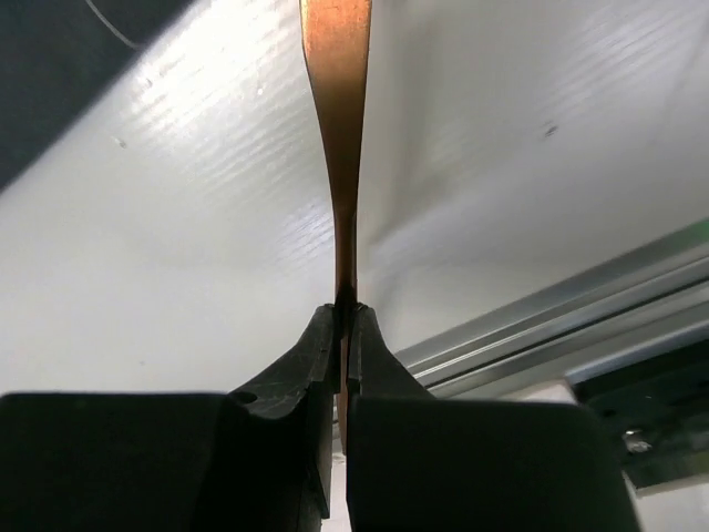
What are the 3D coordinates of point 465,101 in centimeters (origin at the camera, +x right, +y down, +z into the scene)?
(3.1, -5.0, 13.4)

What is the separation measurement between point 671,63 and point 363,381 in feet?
0.416

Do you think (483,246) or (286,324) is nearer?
(483,246)

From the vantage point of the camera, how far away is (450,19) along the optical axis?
120 millimetres

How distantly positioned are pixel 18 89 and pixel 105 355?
0.127 meters

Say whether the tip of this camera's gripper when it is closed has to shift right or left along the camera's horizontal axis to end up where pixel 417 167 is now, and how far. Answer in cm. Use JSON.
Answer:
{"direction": "right", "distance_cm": 2.4}

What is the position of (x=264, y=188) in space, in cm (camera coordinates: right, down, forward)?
(-3.6, -2.6, 15.4)

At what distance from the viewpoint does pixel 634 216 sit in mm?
154

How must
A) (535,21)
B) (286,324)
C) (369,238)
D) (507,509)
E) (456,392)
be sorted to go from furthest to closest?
1. (456,392)
2. (286,324)
3. (369,238)
4. (535,21)
5. (507,509)

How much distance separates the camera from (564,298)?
0.586 feet

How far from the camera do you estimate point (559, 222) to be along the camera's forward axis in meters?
0.157

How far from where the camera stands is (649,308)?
180mm

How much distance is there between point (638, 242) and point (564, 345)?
0.057 m

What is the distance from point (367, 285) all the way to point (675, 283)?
12.3 centimetres

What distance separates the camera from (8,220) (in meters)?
0.167

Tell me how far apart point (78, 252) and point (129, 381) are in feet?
0.269

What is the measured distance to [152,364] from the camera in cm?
21.3

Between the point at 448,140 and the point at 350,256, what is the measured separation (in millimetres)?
50

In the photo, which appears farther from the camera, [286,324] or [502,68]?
[286,324]

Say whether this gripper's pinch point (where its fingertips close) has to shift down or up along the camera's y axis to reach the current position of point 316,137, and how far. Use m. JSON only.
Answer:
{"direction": "up", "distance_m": 0.060}

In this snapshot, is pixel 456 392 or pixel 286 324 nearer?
pixel 286 324

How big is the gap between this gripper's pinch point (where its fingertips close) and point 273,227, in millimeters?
45

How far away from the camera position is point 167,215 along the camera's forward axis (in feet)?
0.533

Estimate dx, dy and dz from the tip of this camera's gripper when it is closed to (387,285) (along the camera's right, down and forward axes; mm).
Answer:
(15, -10, 29)

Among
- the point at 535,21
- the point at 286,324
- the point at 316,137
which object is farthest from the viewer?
the point at 286,324

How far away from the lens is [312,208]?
15.8cm

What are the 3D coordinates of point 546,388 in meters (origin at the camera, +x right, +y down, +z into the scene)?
(0.085, 0.059, 0.202)
